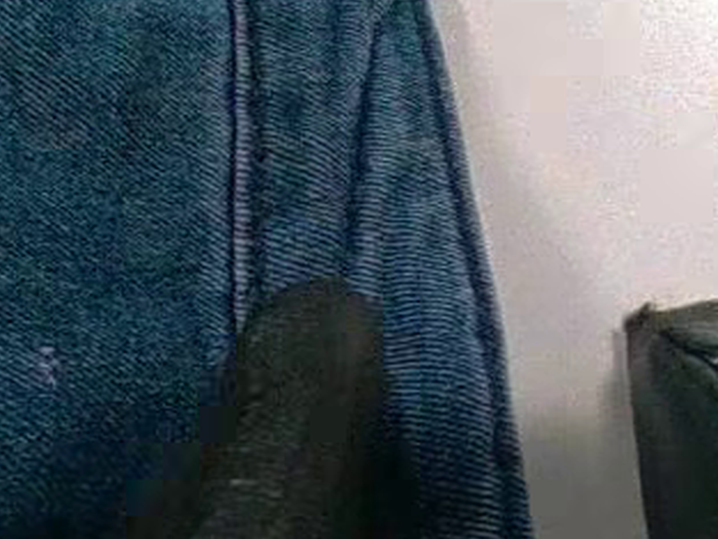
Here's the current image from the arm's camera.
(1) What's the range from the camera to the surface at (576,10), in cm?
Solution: ~12.5 cm
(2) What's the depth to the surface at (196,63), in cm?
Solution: ~11.8 cm
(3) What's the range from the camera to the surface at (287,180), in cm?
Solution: ~11.2 cm
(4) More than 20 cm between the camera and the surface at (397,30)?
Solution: nope
